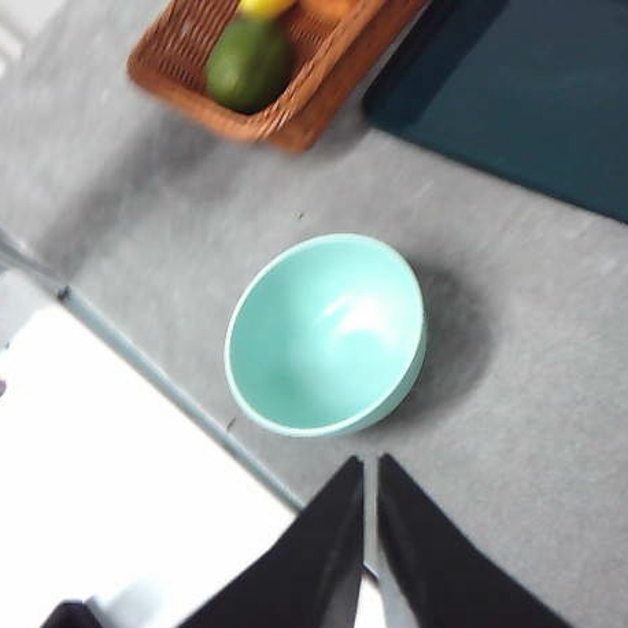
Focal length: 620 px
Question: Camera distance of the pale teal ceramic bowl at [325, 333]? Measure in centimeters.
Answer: 39.8 centimetres

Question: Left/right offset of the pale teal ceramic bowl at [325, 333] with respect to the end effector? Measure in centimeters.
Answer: Left 2.7 centimetres

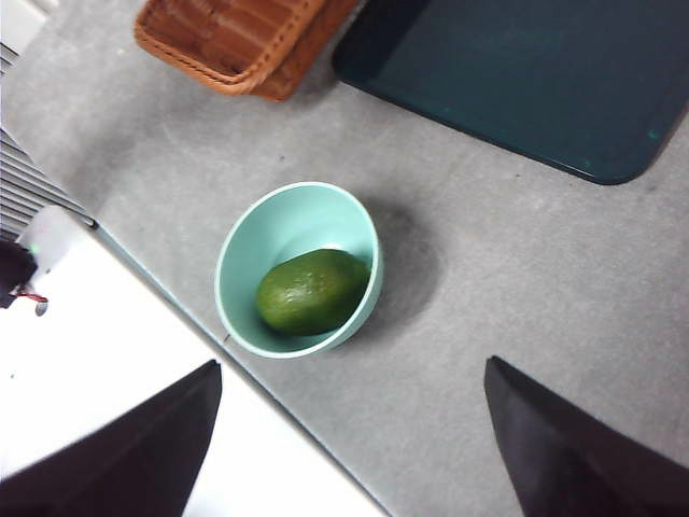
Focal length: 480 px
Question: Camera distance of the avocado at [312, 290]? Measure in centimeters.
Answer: 31.0 centimetres

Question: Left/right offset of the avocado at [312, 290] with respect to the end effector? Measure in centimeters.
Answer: Left 2.6 centimetres

